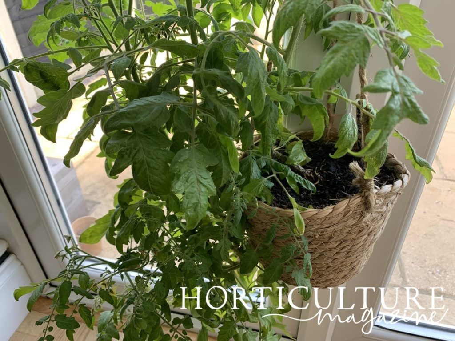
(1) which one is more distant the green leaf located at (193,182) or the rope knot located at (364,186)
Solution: the rope knot
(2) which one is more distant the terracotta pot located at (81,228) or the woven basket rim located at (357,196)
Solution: the terracotta pot
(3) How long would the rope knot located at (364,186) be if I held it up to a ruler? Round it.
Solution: around 8 cm
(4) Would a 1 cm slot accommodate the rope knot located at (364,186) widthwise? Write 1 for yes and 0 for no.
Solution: 0
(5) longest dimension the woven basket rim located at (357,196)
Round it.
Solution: around 23 cm
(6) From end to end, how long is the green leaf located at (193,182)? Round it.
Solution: around 9 cm
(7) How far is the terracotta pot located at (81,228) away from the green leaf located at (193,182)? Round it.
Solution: around 104 cm
